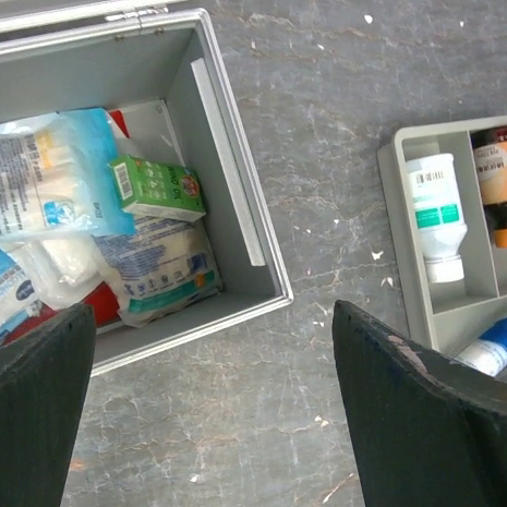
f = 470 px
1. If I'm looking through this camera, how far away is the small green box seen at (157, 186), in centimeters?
29.6 centimeters
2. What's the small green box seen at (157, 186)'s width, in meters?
0.034 meters
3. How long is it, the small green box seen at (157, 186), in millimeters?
57 millimeters
